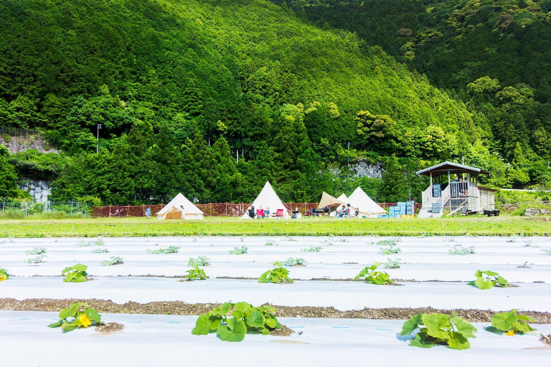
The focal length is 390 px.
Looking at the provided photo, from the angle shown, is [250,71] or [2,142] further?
[250,71]

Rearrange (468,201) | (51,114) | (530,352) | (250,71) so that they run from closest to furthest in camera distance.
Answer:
(530,352)
(468,201)
(51,114)
(250,71)

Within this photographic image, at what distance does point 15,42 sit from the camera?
5110 cm

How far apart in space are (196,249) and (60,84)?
50502 mm

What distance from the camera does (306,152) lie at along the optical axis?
48811 millimetres

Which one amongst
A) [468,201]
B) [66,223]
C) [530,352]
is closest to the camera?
[530,352]

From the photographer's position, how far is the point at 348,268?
7.61 meters

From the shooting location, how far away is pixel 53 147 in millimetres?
46796

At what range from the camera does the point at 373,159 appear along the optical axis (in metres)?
57.9

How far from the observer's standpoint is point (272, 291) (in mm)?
5517

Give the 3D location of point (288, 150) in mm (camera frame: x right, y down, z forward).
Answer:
(1577, -4184, 48307)

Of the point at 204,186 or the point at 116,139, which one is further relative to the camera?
the point at 116,139

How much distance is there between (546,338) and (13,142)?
5266 cm

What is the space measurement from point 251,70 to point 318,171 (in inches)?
1215

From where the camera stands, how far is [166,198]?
128 ft

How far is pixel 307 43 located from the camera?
7880 cm

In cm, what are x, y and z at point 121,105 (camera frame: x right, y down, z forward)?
(-2120, -1079, 5332)

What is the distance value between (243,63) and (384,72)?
27465mm

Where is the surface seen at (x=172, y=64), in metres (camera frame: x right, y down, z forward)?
(-17.31, -20.12, 65.45)

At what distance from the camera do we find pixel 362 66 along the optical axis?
7645 cm

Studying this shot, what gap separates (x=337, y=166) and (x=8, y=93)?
4428 centimetres

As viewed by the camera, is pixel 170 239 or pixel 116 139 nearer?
pixel 170 239

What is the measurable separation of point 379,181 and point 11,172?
40978 mm
